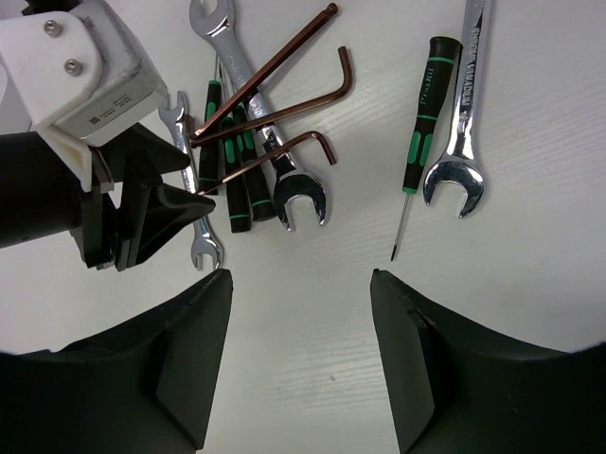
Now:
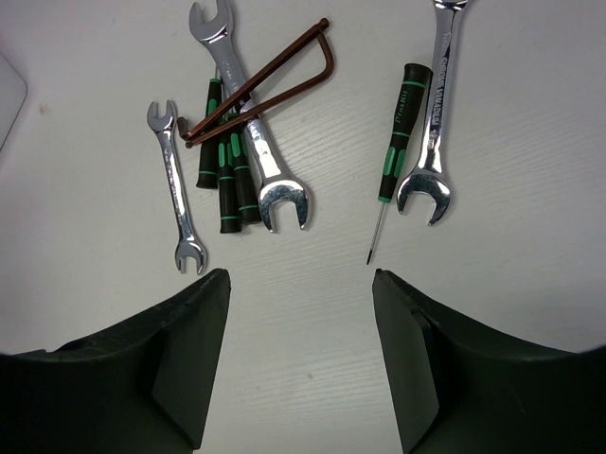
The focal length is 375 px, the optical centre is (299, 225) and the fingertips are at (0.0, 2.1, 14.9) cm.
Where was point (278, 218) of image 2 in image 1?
[295, 214]
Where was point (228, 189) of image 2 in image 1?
[237, 187]
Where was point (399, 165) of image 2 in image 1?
[425, 151]
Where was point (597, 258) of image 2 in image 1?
out of view
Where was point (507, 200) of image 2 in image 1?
[550, 188]
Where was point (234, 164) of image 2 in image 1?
[243, 159]
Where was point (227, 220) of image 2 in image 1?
[237, 219]
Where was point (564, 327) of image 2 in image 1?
out of view
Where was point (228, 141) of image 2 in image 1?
[238, 136]
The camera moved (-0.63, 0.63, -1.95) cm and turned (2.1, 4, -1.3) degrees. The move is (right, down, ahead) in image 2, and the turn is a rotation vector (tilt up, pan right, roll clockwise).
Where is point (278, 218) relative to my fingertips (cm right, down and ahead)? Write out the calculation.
In image 1: (295, 214)
Lens distortion: small
With the camera's turn undone = (295, 214) rotated by (-2.1, -4, 1.3) degrees = (269, 227)
Disparity in x = 269 - 278 = -9 px, too small to triangulate
Depth ~ 31.2 cm
Right of the camera = (x - centre x) * depth / focal length = (278 - 299) * 31.2 / 375 = -1.7 cm
Down from the camera = (y - centre y) * depth / focal length = (218 - 225) * 31.2 / 375 = -0.6 cm
Offset = (right, down, depth) - fingertips = (-1.7, -0.6, 31.2) - (0.0, 2.1, 14.9) = (-1.7, -2.7, 16.3) cm
Would closing now pinch that exact spot? no
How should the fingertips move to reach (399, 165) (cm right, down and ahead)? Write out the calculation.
In image 1: (425, 151)
Lens distortion: small
With the camera's turn undone = (425, 151) rotated by (-2.1, -4, 1.3) degrees = (397, 169)
Disparity in y = 169 - 165 = 4 px, too small to triangulate
Depth ~ 26.3 cm
Right of the camera = (x - centre x) * depth / focal length = (399 - 299) * 26.3 / 375 = 7.0 cm
Down from the camera = (y - centre y) * depth / focal length = (165 - 225) * 26.3 / 375 = -4.2 cm
Offset = (right, down, depth) - fingertips = (7.0, -4.2, 26.3) - (0.0, 2.1, 14.9) = (7.0, -6.3, 11.4) cm
Would closing now pinch that exact spot? no
